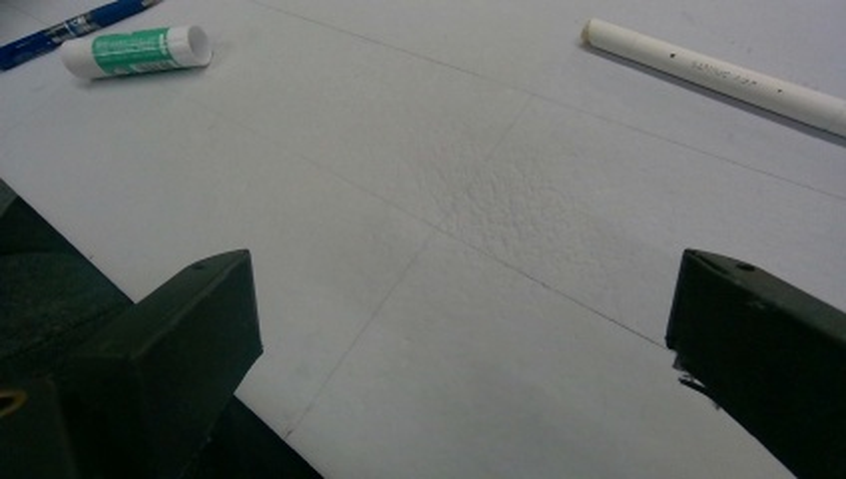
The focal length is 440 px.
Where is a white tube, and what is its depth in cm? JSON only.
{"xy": [162, 48], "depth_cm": 27.6}
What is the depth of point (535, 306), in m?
0.178
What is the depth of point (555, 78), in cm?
23.2
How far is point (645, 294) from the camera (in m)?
0.172
